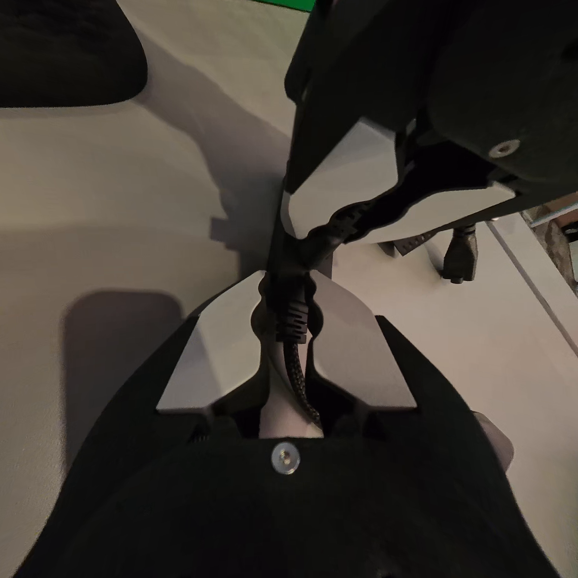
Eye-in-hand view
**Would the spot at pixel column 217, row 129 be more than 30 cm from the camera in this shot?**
No

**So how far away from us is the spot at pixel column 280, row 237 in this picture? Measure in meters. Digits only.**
0.154

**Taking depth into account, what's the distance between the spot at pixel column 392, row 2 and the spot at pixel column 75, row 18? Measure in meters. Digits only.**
0.201

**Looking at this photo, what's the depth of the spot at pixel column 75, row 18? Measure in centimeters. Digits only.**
13.8

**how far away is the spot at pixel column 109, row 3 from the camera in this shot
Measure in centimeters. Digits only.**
15.4

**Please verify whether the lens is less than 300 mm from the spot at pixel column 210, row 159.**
Yes

